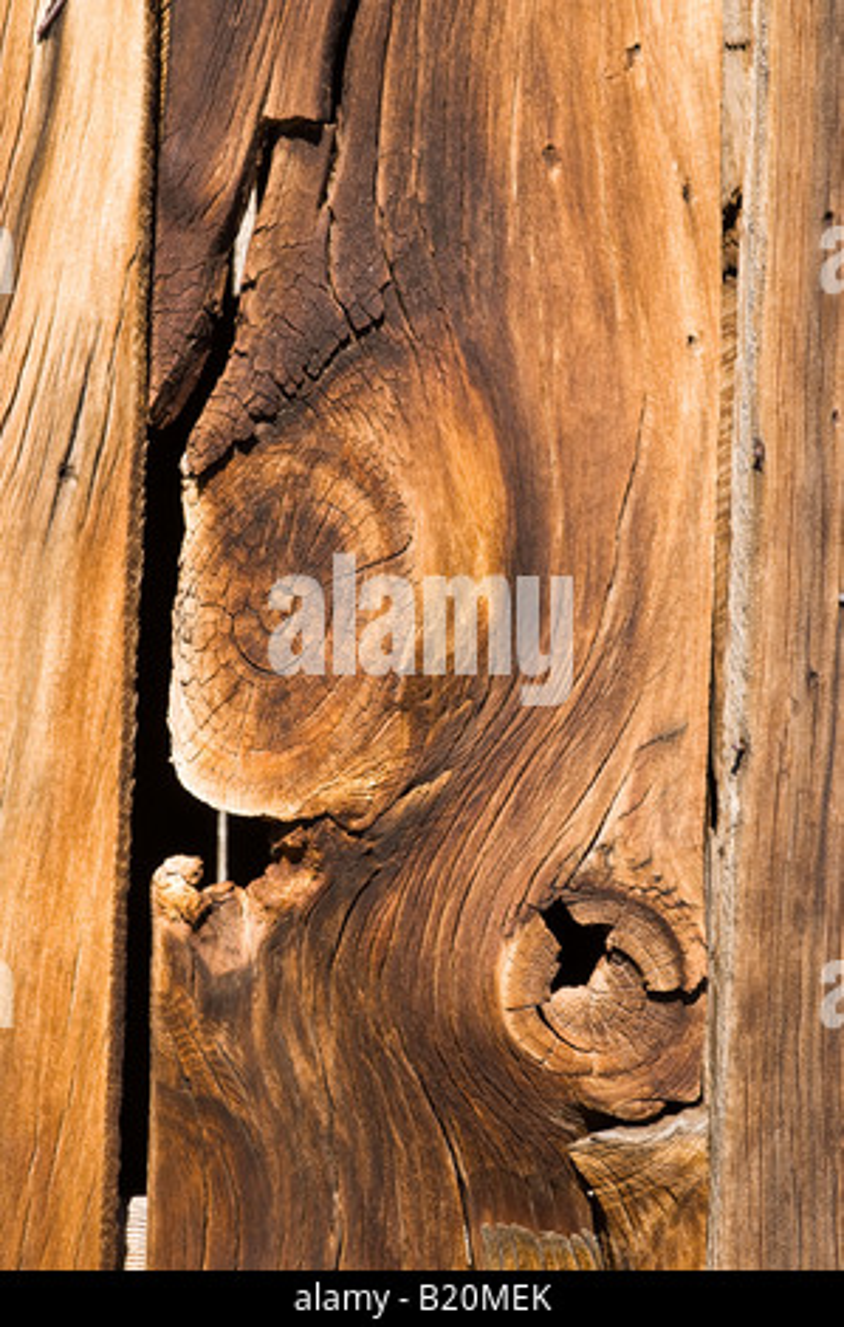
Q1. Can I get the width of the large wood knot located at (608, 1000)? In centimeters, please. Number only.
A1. 5.0

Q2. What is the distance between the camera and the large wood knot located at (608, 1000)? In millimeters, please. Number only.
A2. 470

